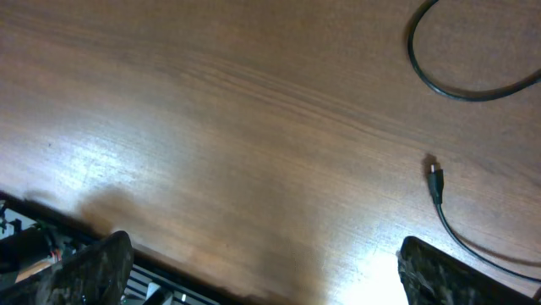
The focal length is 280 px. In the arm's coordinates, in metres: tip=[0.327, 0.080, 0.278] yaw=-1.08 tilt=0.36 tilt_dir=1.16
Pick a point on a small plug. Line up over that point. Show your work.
Small plug: pixel (434, 177)
Going straight down, the gripper lands at: (317, 145)
Error right in the image ≈ 0.145 m
Error up in the image ≈ -0.033 m
Image right, in the arm's axes = (cos(yaw), sin(yaw)) = (cos(-1.08), sin(-1.08)) = (0.471, -0.882)
Image up, in the arm's axes = (-sin(yaw), cos(yaw)) = (0.882, 0.471)
Move = error right × image right + error up × image up = 0.145 × (0.471, -0.882) + (-0.033) × (0.882, 0.471) = (0.039, -0.143) m
New position = tip + move = (0.327, 0.080) + (0.039, -0.143) = (0.366, -0.063) m
Distance to move = √(0.039² + (-0.143)²) = 0.148 m
Already lined up (within 0.02 m)? 0.148 ≥ 0.02, so no
